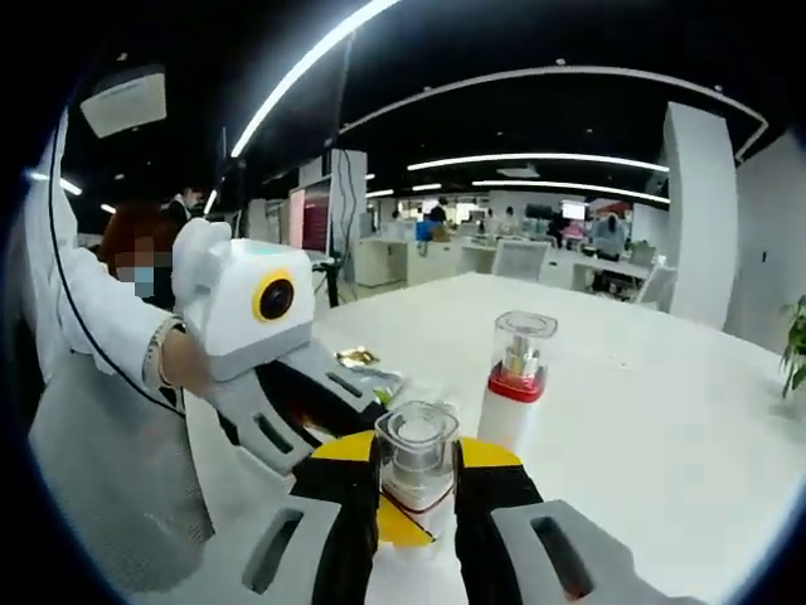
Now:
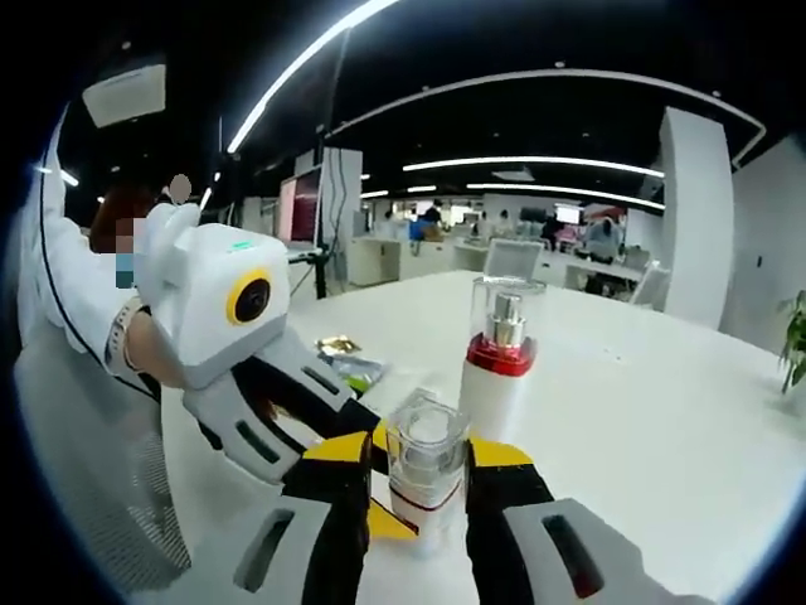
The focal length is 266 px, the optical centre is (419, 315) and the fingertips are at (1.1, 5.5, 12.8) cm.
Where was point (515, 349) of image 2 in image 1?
[529, 379]
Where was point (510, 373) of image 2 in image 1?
[525, 400]
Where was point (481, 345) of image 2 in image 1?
[500, 375]
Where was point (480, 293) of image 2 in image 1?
[500, 332]
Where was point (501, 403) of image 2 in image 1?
[517, 426]
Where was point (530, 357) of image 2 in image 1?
[542, 385]
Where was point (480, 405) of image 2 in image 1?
[498, 427]
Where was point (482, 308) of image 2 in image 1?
[502, 341]
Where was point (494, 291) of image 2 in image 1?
[512, 333]
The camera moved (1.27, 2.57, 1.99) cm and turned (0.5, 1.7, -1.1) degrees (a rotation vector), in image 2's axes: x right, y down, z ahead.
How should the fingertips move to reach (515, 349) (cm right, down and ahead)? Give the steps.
Same point in image 1: (529, 379)
Lens distortion: too large to triangulate
Depth by eye ~ 13.9 cm
Right of the camera ~ 5.3 cm
Down from the camera ~ 1.9 cm
Offset = (right, down, depth) - fingertips = (5.3, 1.9, 13.9) - (1.1, 5.5, 12.8) = (4.2, -3.6, 1.1) cm
If I closed now, would that point be between the fingertips? no
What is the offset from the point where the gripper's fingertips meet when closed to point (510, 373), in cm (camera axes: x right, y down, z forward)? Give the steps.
Same point in image 1: (525, 400)
Lens distortion: too large to triangulate
Depth by eye ~ 13.7 cm
Right of the camera ~ 5.0 cm
Down from the camera ~ 3.2 cm
Offset = (right, down, depth) - fingertips = (5.0, 3.2, 13.7) - (1.1, 5.5, 12.8) = (3.9, -2.3, 0.9) cm
If I closed now, would that point be between the fingertips? no
